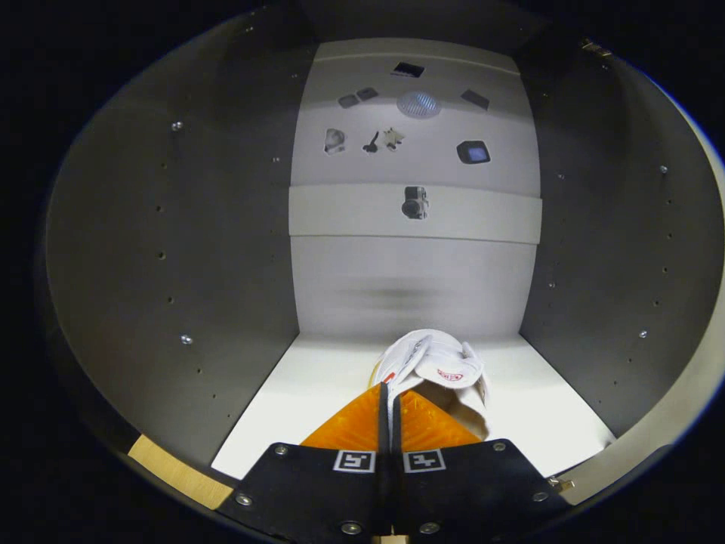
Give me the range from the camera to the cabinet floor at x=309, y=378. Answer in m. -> around 0.242 metres
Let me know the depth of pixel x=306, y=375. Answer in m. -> around 0.246 metres
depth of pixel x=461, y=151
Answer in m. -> around 0.268 metres
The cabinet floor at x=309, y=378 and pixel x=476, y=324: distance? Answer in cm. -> around 23.8 centimetres
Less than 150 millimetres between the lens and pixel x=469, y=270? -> no
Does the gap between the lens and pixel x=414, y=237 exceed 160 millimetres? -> yes
